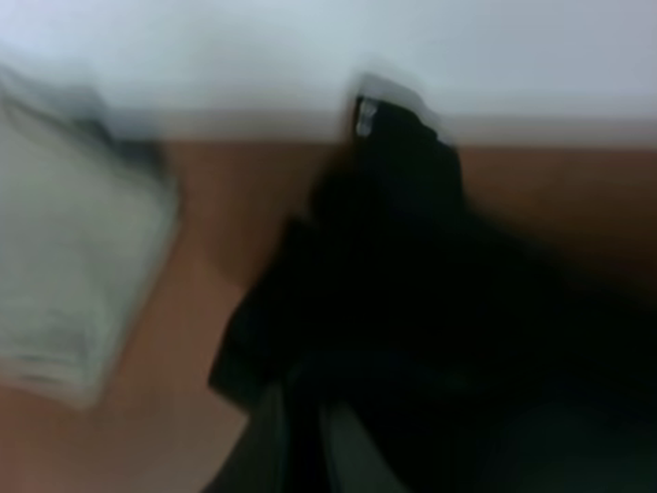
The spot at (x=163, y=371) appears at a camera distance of 45.1 cm.
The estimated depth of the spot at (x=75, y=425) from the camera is 42.5 cm.
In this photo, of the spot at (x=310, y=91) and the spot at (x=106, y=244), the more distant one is the spot at (x=310, y=91).
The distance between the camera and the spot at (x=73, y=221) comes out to 44.0 cm.
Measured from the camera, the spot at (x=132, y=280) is 45.7 cm away.
